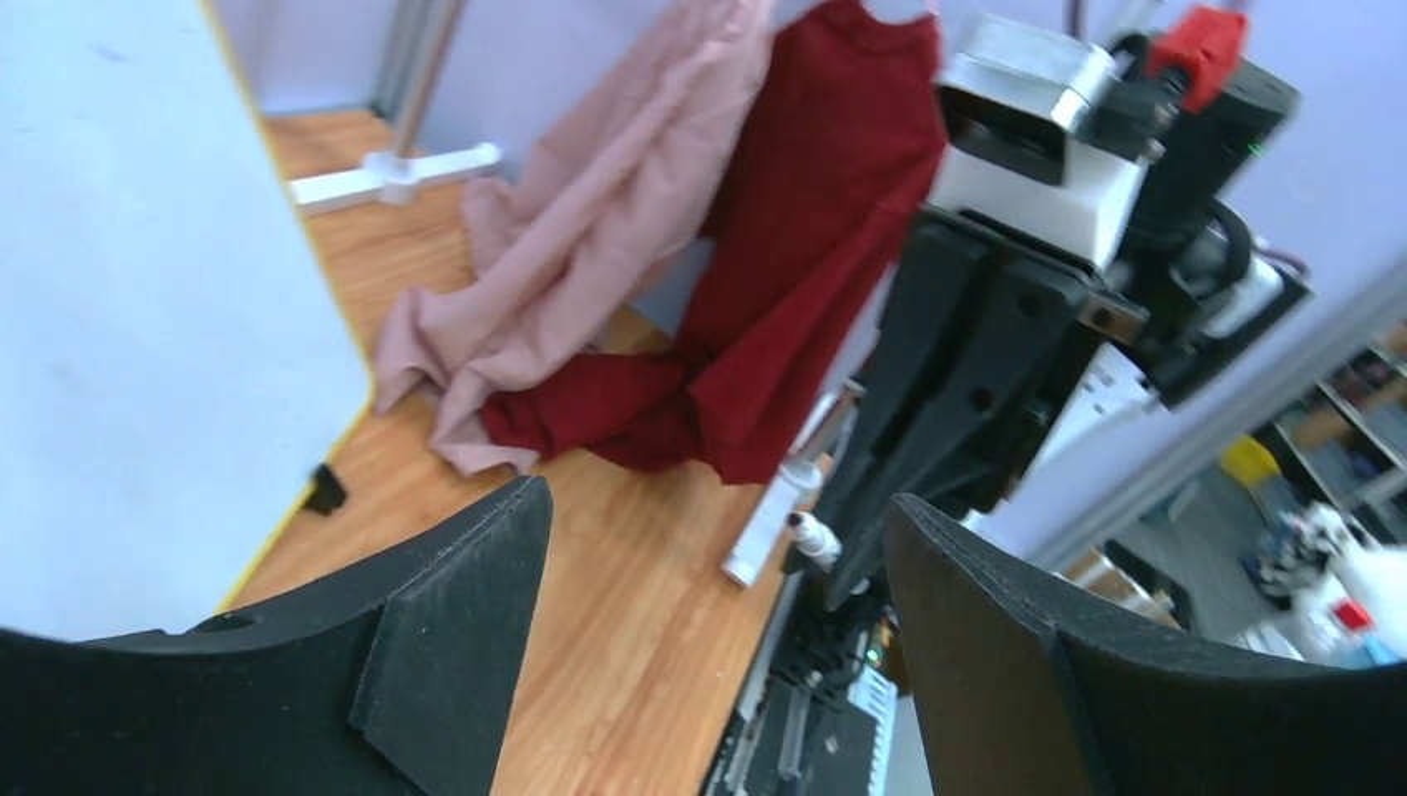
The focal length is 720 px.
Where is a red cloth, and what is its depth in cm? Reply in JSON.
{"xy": [842, 140], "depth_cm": 53.8}
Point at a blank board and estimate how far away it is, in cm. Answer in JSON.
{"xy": [188, 380], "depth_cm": 35.5}
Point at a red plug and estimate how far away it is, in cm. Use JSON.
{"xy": [1198, 48], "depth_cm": 18.4}
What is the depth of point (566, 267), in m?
0.503
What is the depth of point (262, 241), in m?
0.411
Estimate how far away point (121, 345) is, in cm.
32.0
